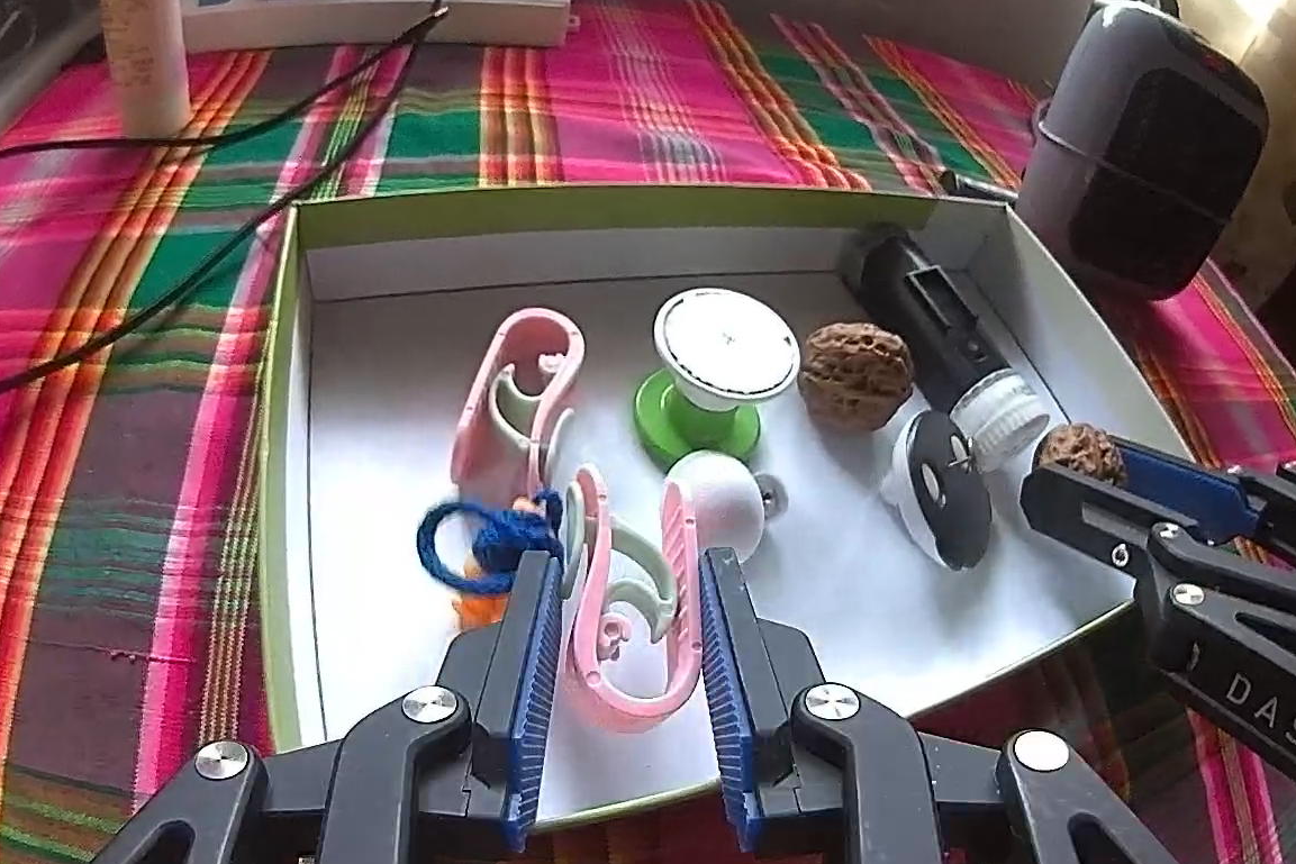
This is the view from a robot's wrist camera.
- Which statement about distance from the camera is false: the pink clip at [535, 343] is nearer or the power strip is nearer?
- The power strip is nearer.
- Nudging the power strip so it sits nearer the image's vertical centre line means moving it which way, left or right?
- Right.
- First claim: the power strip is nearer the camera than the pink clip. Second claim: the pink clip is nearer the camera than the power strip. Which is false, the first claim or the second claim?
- The first claim.
